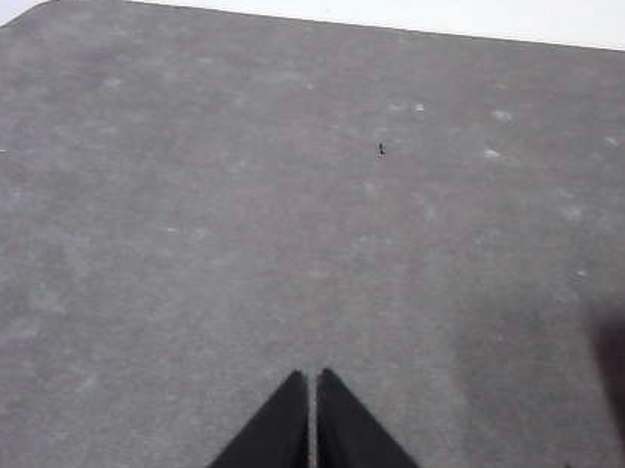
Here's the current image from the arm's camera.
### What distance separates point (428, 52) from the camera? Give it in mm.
670

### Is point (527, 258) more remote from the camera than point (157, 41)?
no

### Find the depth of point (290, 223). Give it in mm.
396

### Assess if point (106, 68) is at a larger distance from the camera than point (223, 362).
yes

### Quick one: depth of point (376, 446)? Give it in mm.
97

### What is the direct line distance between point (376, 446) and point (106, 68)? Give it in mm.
533

